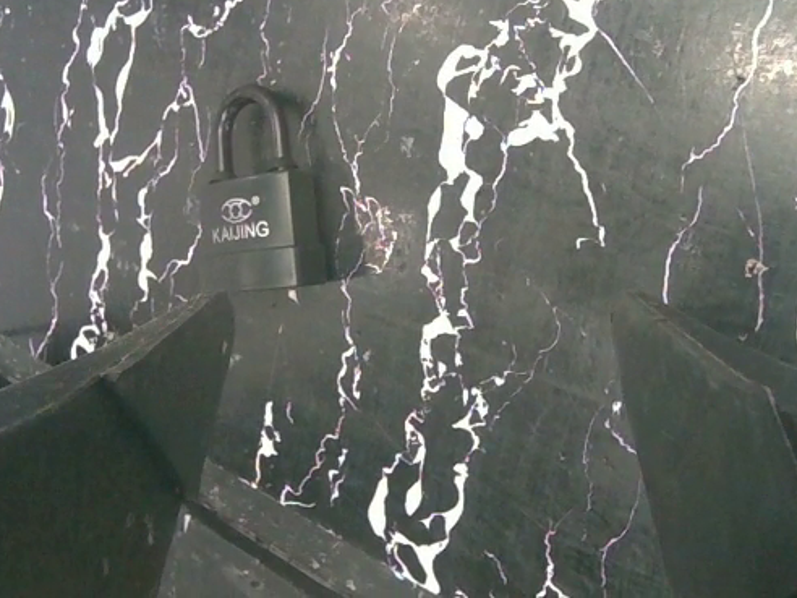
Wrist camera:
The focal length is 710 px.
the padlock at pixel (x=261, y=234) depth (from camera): 0.283 m
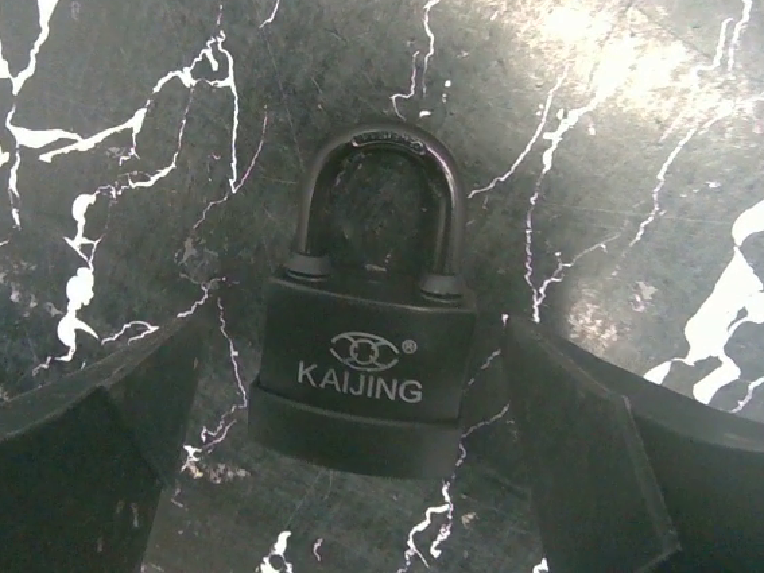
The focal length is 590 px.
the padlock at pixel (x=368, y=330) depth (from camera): 0.141 m
